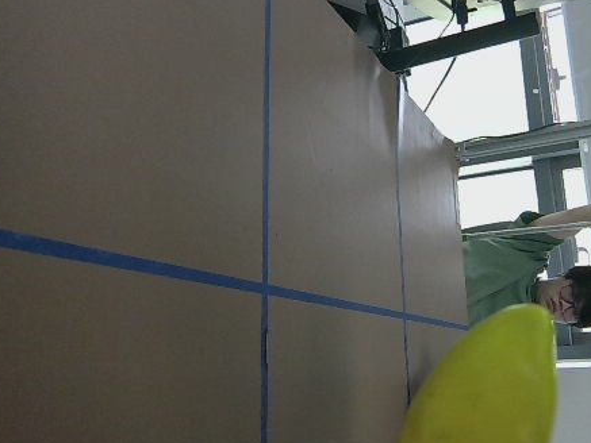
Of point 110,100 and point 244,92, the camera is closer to point 110,100.
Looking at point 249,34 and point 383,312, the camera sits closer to point 249,34.
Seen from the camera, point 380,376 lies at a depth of 84.2cm.
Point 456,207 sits 132.4cm from the camera.
